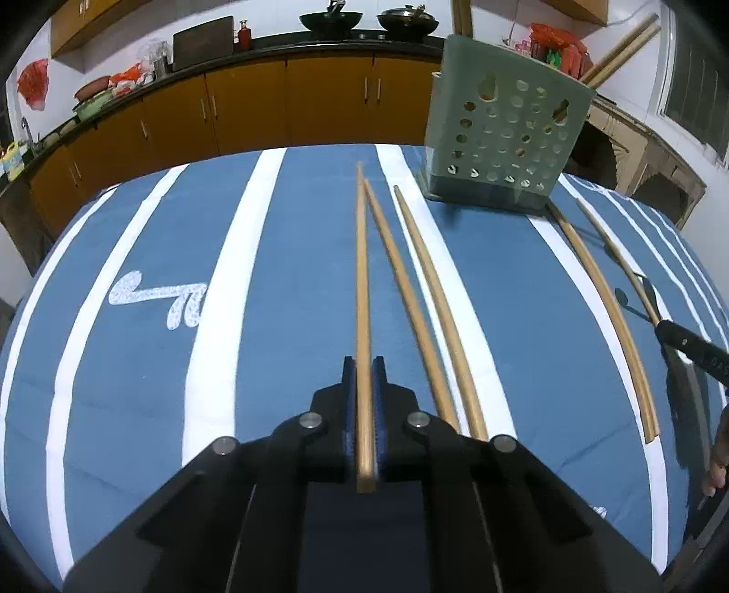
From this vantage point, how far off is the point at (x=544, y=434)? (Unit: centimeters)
11.0 centimeters.
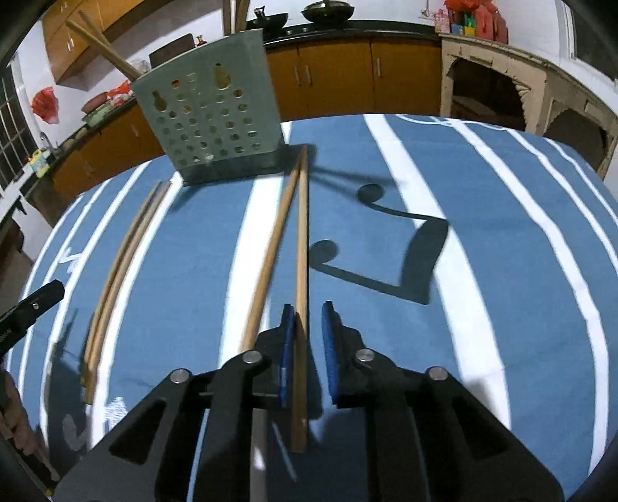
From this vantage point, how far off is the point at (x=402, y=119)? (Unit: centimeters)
28.4 centimeters.
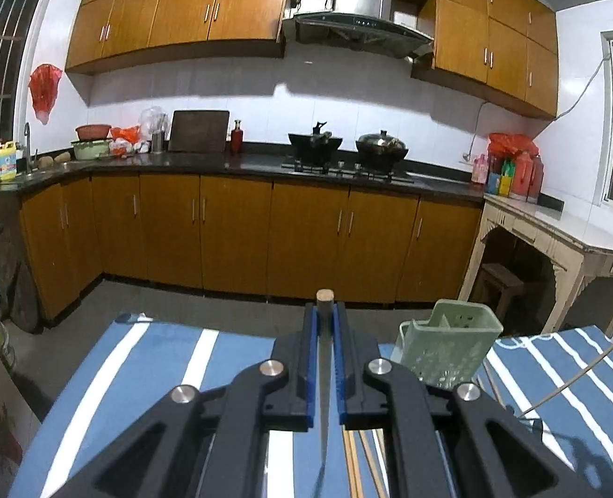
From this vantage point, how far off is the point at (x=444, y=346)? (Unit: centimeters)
31.7 centimeters.
